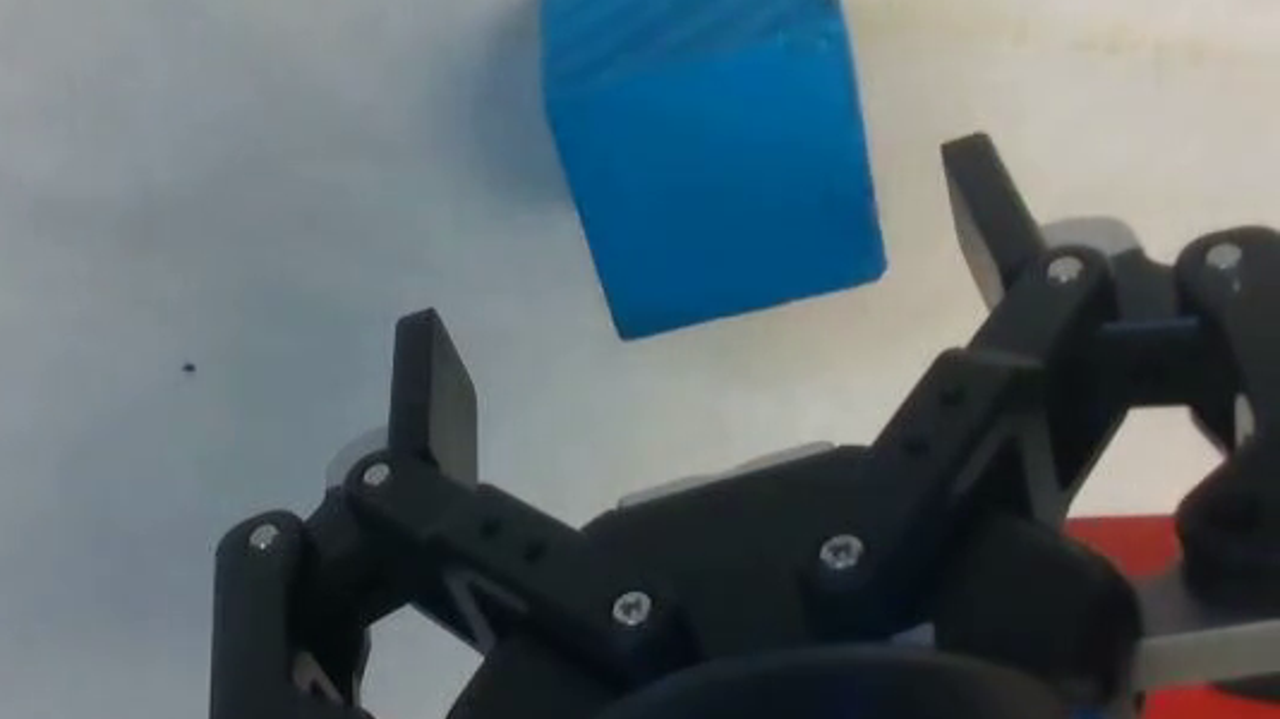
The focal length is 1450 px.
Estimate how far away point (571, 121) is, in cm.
23.3
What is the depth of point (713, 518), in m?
0.150
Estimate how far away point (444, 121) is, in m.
0.287
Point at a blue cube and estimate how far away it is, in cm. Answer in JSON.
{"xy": [701, 92], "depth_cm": 22.7}
